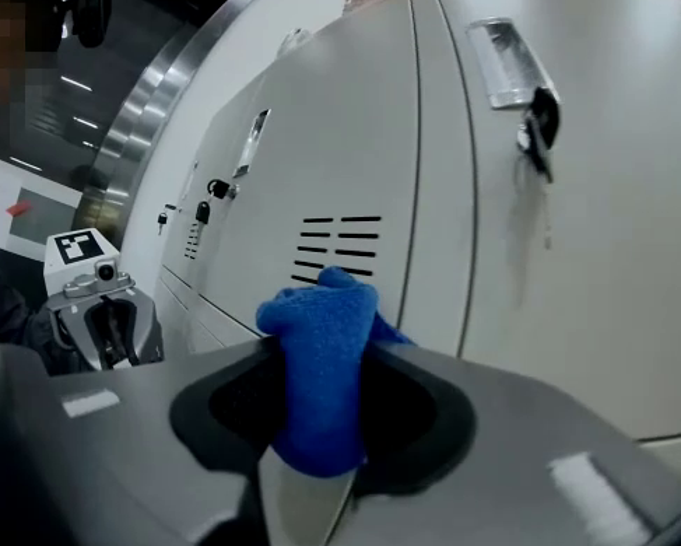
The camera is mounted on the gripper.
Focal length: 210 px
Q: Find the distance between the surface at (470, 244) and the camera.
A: 0.093 m, roughly.
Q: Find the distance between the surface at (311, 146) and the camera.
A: 0.169 m, roughly.
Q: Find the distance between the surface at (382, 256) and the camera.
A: 0.118 m, roughly.
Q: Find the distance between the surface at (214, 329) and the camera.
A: 0.218 m, roughly.
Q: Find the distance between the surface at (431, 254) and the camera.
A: 0.103 m, roughly.
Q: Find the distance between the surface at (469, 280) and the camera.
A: 0.092 m, roughly.
